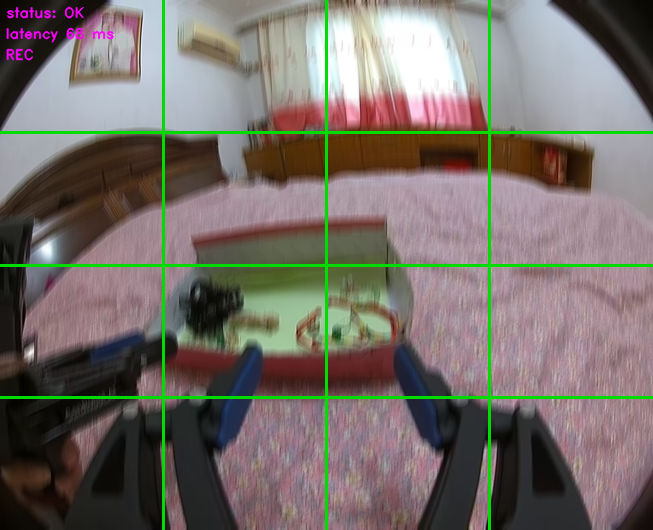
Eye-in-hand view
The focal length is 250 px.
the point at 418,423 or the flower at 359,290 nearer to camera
point at 418,423

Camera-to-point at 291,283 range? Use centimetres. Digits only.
32.9

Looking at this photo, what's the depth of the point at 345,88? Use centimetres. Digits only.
194.7

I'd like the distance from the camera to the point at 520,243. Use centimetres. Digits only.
32.0

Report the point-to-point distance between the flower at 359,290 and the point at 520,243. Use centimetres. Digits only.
29.2

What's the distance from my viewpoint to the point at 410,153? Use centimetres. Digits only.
193.1

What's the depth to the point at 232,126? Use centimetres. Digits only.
194.4

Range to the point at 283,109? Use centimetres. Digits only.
207.9

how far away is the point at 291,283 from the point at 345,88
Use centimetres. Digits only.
255.0

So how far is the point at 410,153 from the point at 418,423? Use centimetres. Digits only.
232.6

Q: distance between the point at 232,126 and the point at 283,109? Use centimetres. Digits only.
55.7

